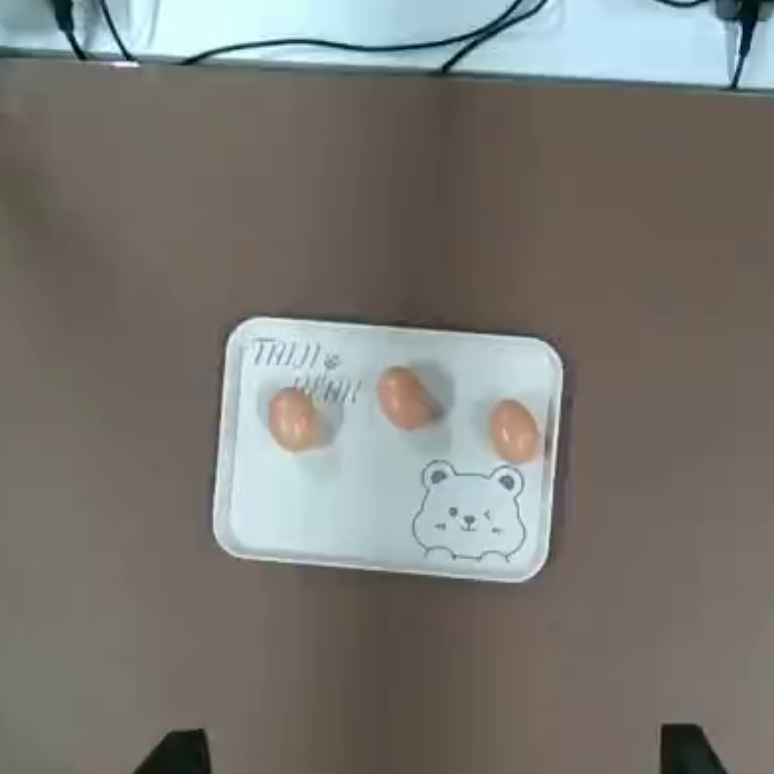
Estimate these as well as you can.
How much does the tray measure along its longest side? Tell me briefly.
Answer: The estimated length of the tray is 31.1 cm.
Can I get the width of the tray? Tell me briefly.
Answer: The width of the tray is 22.2 cm.
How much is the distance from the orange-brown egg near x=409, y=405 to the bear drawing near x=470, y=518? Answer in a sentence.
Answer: Taking depth into account, the orange-brown egg near x=409, y=405 and the bear drawing near x=470, y=518 are 11.8 cm apart.
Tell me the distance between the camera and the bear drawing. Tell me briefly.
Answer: The depth of the bear drawing is 70.2 cm.
